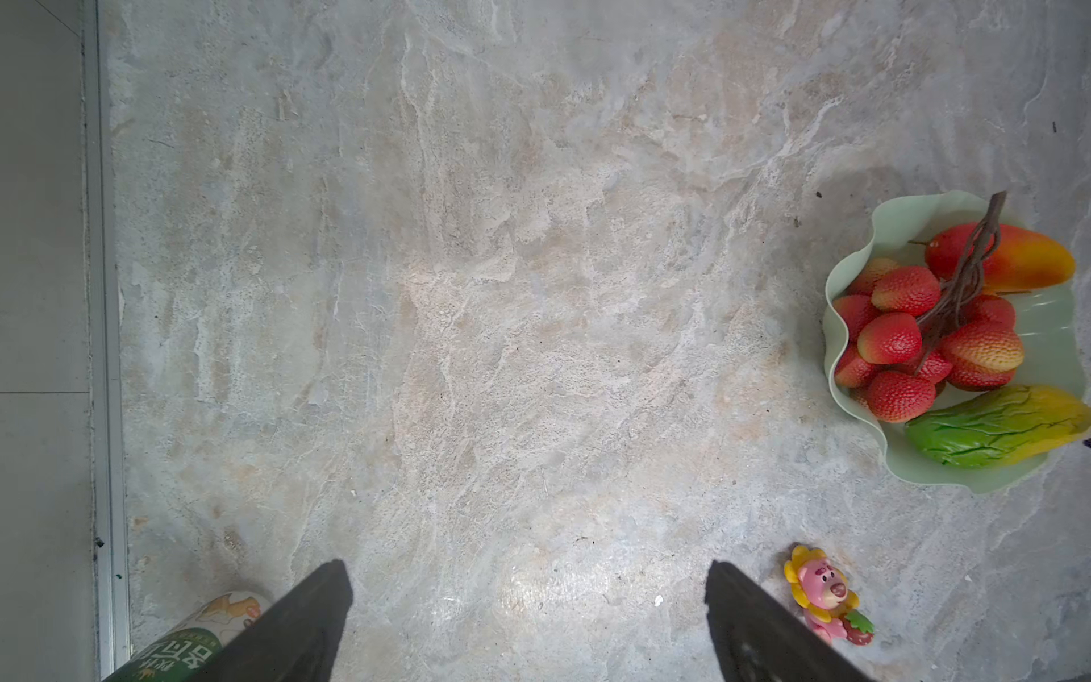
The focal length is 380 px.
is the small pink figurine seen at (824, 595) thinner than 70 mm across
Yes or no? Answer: Yes
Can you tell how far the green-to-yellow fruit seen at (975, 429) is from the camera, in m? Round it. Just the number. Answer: 0.31
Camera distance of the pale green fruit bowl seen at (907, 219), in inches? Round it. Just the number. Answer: 13
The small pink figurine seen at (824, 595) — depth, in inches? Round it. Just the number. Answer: 13
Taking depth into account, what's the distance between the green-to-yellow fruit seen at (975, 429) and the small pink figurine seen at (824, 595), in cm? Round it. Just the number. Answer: 17
